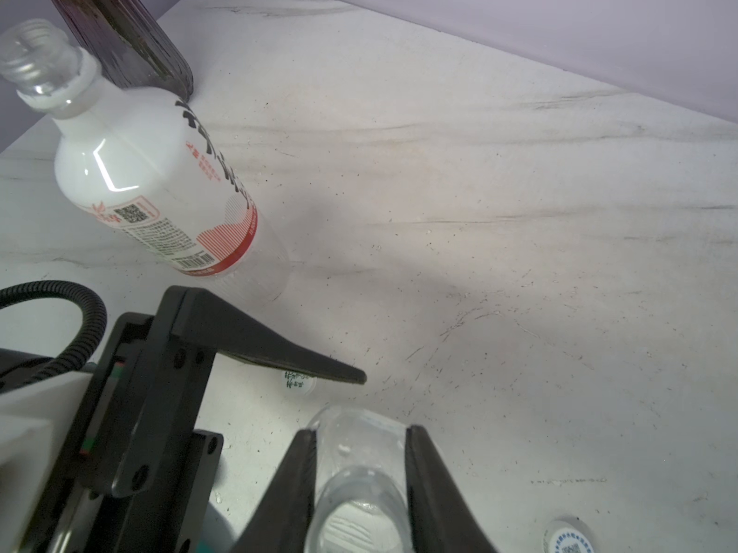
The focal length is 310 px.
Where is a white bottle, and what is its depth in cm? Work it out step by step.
Pixel: (144, 173)
Edge pixels: (103, 222), (180, 99)
Size in the image = √((180 − 103)² + (222 − 99)²) = 145 px
Real size ≈ 7.0 cm
Distance from the camera = focal length × real size / size in the image = 310 × 7.0 / 145 = 15.0 cm
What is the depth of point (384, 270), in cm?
31.5
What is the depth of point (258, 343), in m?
0.13
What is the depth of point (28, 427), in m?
0.08
